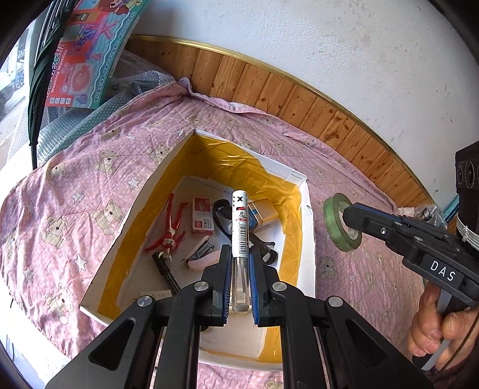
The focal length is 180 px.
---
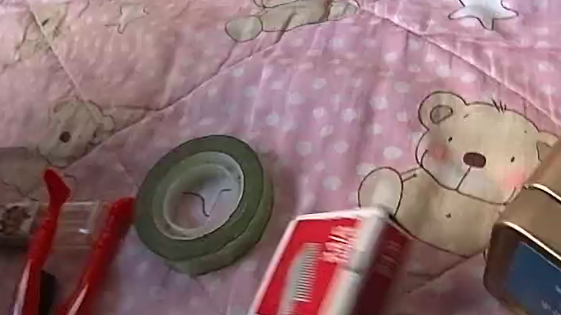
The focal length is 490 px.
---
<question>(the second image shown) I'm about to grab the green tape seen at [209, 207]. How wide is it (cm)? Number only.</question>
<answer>4.8</answer>
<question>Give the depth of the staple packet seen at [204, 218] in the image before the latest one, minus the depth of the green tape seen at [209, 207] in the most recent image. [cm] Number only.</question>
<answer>16.1</answer>
